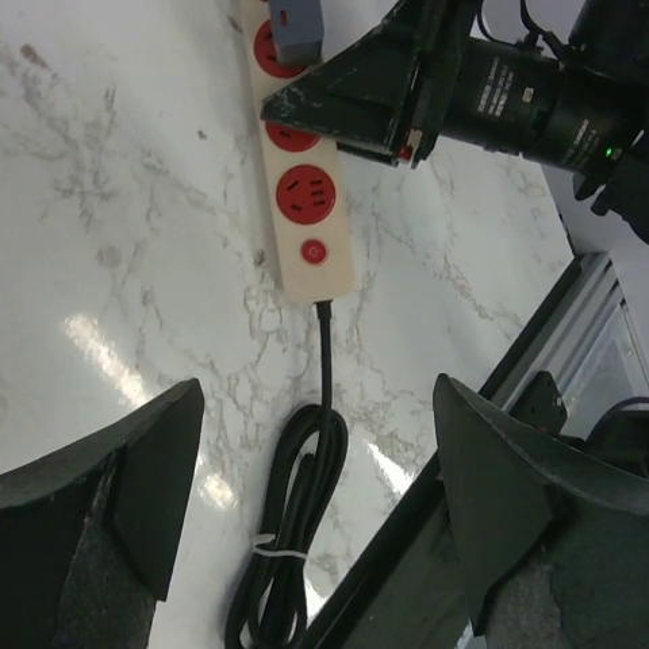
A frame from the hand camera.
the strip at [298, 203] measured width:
4.7 centimeters
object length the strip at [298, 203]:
9.7 centimeters
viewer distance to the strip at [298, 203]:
32.9 centimeters
